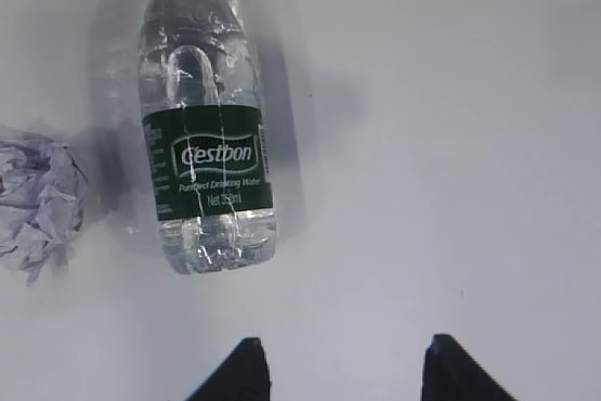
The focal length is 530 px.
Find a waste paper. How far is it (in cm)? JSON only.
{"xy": [38, 206], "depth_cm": 26.5}
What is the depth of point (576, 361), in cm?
34.5
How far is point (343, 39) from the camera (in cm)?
31.8
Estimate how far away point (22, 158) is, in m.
0.29
